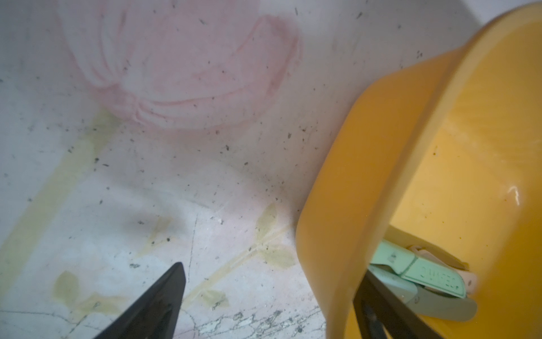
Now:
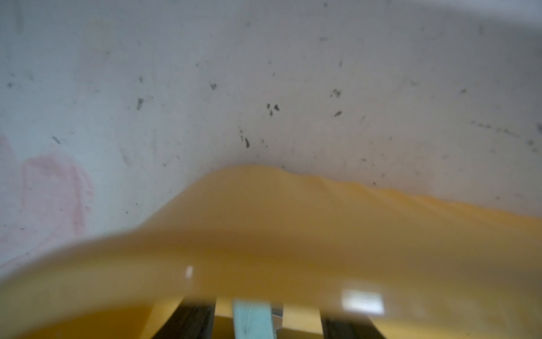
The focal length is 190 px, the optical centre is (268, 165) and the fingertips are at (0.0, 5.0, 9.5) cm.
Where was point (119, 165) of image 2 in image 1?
[327, 49]
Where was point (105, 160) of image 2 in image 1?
[320, 42]
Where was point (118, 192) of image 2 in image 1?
[316, 70]
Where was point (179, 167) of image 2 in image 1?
[361, 69]
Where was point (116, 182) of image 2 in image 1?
[319, 61]
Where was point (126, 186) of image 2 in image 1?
[324, 67]
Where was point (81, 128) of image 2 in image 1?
[317, 12]
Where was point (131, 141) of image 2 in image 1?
[343, 37]
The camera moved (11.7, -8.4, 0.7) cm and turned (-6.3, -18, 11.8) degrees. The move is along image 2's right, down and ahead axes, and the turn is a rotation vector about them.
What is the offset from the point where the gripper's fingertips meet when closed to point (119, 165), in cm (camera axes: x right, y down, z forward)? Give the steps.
In image 1: (327, 49)
Lens distortion: small
Without the rotation = (327, 49) rotated by (6.3, 18, -11.8) degrees = (375, -22)
Shift in x = 375 - 119 = 256 px
Pixels from centre = 375 - 268 = 107 px
Depth = (focal length * move right - pixels from centre * move ahead) / shift = (190 * 11.7 - 107 * 0.7) / 256 = (2223 - 74.9) / 256 = 2148.1 / 256 = 8.4 cm
Right of the camera = (x - centre x) * depth / focal length = (119 - 268) * 8.4 / 190 = -6.6 cm
Down from the camera = (y - centre y) * depth / focal length = (165 - 165) * 8.4 / 190 = 0.0 cm
From the fingertips = (right, down, depth) - fingertips = (-6.6, 0.0, 8.4) - (0.0, 5.0, 9.5) = (-6.6, -5.0, -1.1) cm
Would the fingertips close on that exact spot? no
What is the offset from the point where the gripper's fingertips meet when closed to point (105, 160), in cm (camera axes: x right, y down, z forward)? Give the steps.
In image 1: (320, 42)
Lens distortion: small
Without the rotation = (320, 42) rotated by (6.3, 18, -11.8) degrees = (364, -27)
Shift in x = 364 - 105 = 259 px
Pixels from centre = 364 - 268 = 96 px
Depth = (focal length * move right - pixels from centre * move ahead) / shift = (190 * 11.7 - 96 * 0.7) / 259 = (2223 - 67.2) / 259 = 2155.8 / 259 = 8.3 cm
Right of the camera = (x - centre x) * depth / focal length = (105 - 268) * 8.3 / 190 = -7.1 cm
Down from the camera = (y - centre y) * depth / focal length = (160 - 165) * 8.3 / 190 = -0.2 cm
From the fingertips = (right, down, depth) - fingertips = (-7.1, -0.2, 8.3) - (0.0, 5.0, 9.5) = (-7.1, -5.2, -1.2) cm
Would the fingertips close on that exact spot? no
